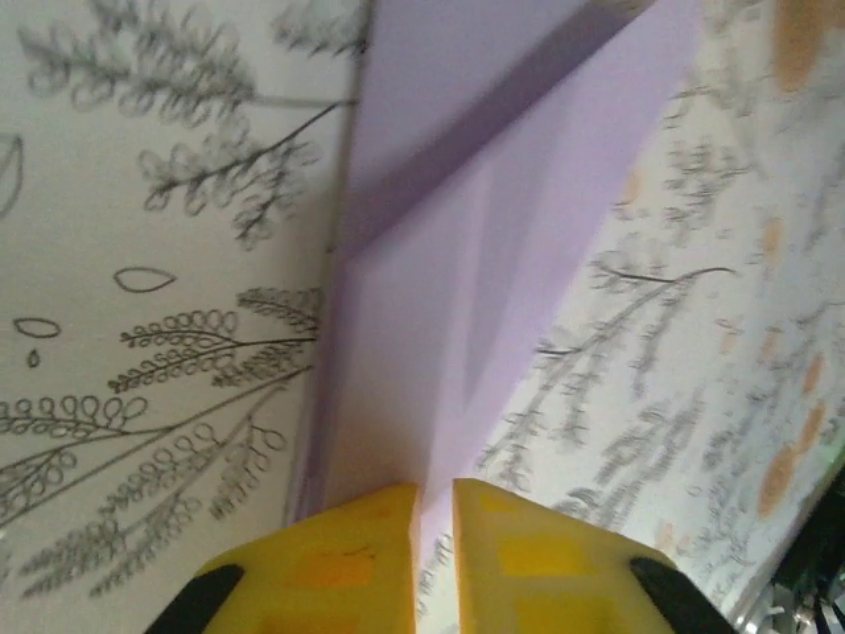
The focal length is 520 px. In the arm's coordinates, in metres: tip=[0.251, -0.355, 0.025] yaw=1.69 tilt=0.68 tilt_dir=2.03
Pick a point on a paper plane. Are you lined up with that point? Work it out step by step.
Paper plane: pixel (502, 264)
Spot straight below the gripper: (398, 477)
Gap right in the picture: about 0.019 m
Gap up in the picture: about 0.042 m
Picture right, in the arm's axes = (cos(yaw), sin(yaw)) = (cos(1.69), sin(1.69)) = (-0.119, 0.993)
Picture up, in the arm's axes = (-sin(yaw), cos(yaw)) = (-0.993, -0.119)
Move = gap right * picture right + gap up * picture up = 0.019 * (-0.119, 0.993) + 0.042 * (-0.993, -0.119) = (-0.044, 0.014) m
Target = tip + move = (0.251, -0.355) + (-0.044, 0.014) = (0.207, -0.341) m
Distance to move = sqrt((-0.044)^2 + 0.014^2) = 0.046 m
Lined up (within 0.02 m)? 0.046 >= 0.02, so no
